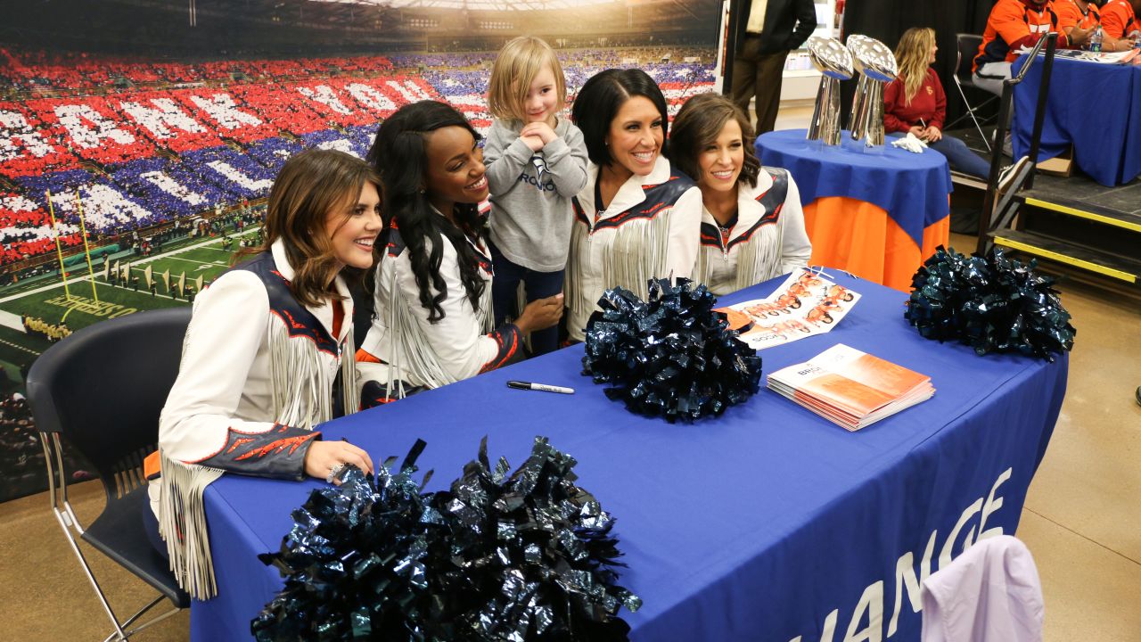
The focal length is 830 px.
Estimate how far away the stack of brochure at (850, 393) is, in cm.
171.4
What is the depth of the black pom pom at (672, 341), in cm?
167.2
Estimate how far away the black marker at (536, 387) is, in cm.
175.2
